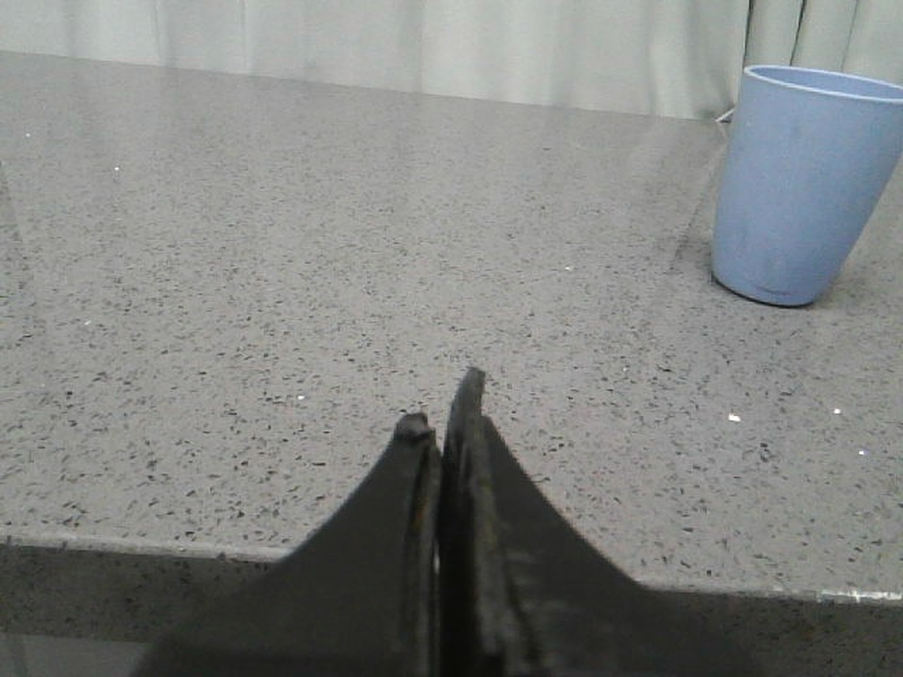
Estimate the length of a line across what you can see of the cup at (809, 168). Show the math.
Real size: about 12.2 cm
Endpoints: (783, 307), (829, 71)
Apparent size = sqrt((829 - 783)^2 + (307 - 71)^2) = 240 px
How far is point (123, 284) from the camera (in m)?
0.310
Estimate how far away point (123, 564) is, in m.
0.183
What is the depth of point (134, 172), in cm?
44.3
